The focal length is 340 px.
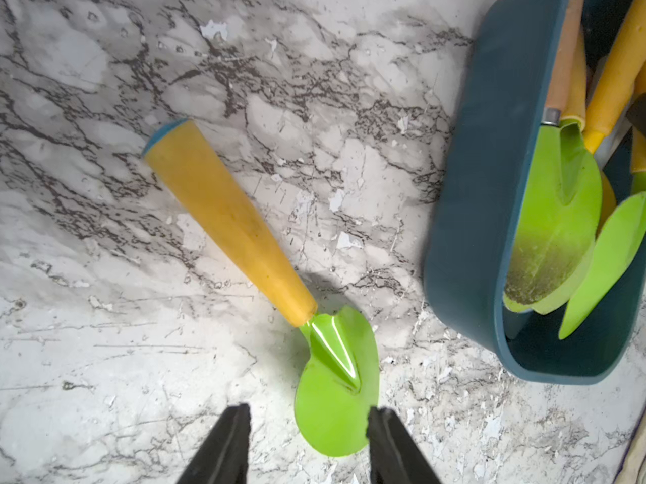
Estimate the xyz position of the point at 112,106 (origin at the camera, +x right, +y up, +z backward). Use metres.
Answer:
(-0.090, 0.054, -0.139)

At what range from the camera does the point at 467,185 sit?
0.691ft

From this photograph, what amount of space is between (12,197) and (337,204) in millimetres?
150

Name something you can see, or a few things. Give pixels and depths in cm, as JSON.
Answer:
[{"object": "loose shovel", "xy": [228, 216], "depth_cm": 14.2}, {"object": "storage box", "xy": [473, 186], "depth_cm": 20.5}, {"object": "marble table", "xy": [29, 81], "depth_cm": 12.5}]

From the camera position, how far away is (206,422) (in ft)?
0.58

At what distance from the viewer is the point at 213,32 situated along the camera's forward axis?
15.5cm

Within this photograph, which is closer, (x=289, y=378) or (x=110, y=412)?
(x=110, y=412)

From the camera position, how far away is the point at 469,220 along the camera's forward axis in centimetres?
20.2

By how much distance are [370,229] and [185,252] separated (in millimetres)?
110

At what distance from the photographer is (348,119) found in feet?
0.65

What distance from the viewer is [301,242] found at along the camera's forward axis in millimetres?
191

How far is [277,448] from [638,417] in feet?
1.67

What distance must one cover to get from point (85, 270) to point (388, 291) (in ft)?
0.55

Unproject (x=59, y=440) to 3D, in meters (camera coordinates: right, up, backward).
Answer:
(-0.116, -0.082, -0.145)

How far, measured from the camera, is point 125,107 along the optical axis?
0.465 feet

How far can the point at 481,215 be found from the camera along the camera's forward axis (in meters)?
0.19

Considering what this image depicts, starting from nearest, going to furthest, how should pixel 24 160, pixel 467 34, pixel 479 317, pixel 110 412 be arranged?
pixel 24 160 → pixel 110 412 → pixel 479 317 → pixel 467 34

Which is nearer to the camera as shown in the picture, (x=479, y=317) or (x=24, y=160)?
(x=24, y=160)
